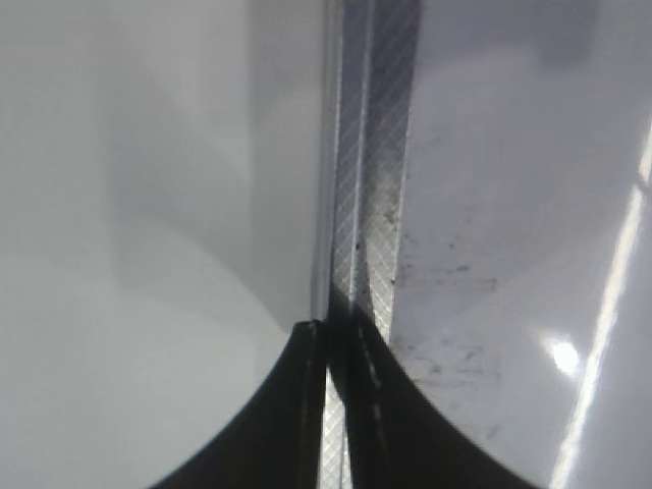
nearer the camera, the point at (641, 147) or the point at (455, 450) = the point at (455, 450)
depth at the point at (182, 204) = 11 cm
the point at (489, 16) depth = 10 cm
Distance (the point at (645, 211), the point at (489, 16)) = 6 cm
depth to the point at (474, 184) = 11 cm
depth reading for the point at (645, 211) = 12 cm
